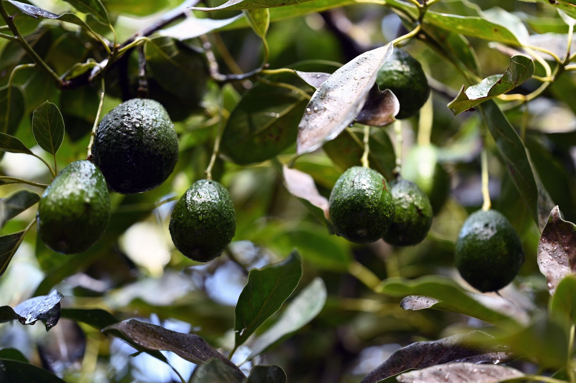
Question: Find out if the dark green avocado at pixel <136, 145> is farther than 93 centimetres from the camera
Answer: no

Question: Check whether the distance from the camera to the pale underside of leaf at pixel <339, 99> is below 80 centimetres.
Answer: yes

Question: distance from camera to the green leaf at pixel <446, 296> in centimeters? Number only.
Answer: 67.8

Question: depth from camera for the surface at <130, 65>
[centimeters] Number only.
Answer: 67.4

